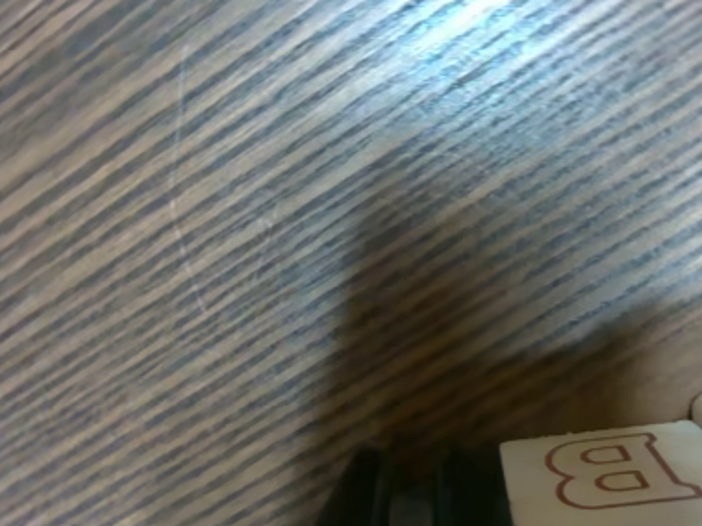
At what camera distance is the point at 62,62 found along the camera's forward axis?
9.9 centimetres

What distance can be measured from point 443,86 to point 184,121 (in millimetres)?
41

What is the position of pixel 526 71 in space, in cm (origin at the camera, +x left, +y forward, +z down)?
(-2.6, 8.7, -2.8)

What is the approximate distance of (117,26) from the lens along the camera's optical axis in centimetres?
9.7

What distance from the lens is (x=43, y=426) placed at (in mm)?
108

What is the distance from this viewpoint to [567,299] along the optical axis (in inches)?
3.52

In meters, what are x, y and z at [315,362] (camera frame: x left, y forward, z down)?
(0.005, 0.098, 0.016)

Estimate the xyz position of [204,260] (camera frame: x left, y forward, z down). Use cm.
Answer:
(2.3, 9.9, 0.0)

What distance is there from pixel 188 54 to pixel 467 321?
0.060 m

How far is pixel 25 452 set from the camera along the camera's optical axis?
109 millimetres

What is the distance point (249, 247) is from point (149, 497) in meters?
0.047

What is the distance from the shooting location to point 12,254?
0.105 m

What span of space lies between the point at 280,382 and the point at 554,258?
4.8 cm

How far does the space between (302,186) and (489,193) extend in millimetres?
29

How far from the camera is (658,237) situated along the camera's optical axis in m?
0.086

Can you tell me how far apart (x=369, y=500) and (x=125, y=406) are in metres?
0.050

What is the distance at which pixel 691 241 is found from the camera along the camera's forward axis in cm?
8.5

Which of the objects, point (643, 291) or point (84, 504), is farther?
point (84, 504)

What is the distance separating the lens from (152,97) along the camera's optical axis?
97 millimetres
